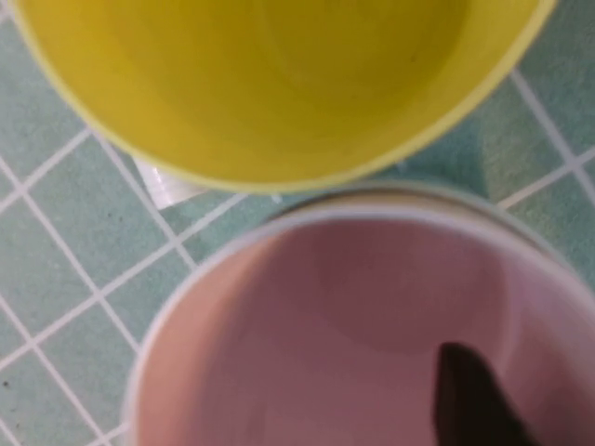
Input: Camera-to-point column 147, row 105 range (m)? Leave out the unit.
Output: 0.100
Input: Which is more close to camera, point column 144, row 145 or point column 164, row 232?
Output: point column 144, row 145
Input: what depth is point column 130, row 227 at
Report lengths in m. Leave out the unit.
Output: 0.214
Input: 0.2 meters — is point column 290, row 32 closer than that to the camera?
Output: Yes
